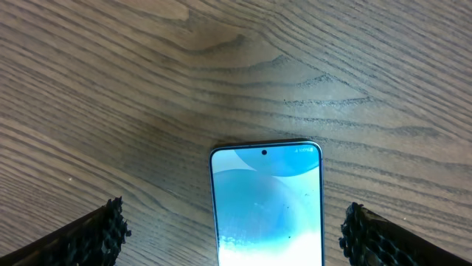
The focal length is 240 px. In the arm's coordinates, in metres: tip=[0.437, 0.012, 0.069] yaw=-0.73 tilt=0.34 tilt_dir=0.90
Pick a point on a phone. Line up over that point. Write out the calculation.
Phone: at (266, 174)
Going straight down, the gripper lands at: (237, 171)
Error right in the image ~ 0.020 m
Error up in the image ~ -0.002 m
Image right, in the arm's axes = (cos(yaw), sin(yaw)) = (cos(-0.73), sin(-0.73)) = (0.745, -0.667)
Image up, in the arm's axes = (-sin(yaw), cos(yaw)) = (0.667, 0.745)
Move = error right * image right + error up * image up = 0.020 * (0.745, -0.667) + (-0.002) * (0.667, 0.745) = (0.014, -0.015) m
Target = tip + move = (0.437, 0.012) + (0.014, -0.015) = (0.451, -0.003) m
Distance to move = sqrt(0.014**2 + (-0.015)**2) = 0.021 m
Lined up to begin with (within 0.02 m)? 0.021 >= 0.02, so no
